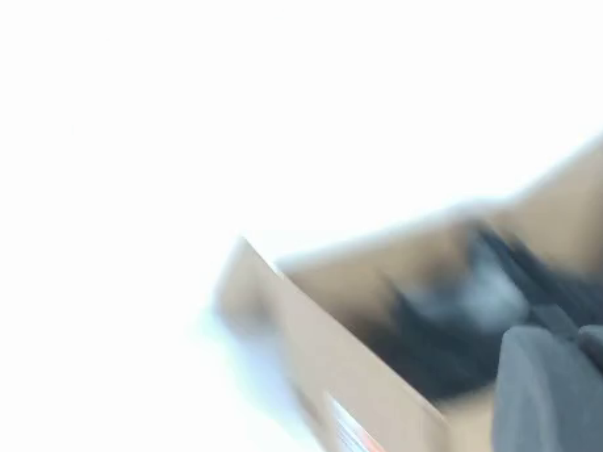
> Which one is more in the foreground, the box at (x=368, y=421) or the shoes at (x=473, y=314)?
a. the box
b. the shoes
a
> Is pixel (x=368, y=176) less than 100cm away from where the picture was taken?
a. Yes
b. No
a
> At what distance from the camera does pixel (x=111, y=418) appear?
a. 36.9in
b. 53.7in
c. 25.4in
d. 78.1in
c
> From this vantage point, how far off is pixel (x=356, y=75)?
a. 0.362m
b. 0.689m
b
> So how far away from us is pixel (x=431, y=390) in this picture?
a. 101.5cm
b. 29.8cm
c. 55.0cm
c
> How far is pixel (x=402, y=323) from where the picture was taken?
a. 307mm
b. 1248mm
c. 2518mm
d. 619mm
d
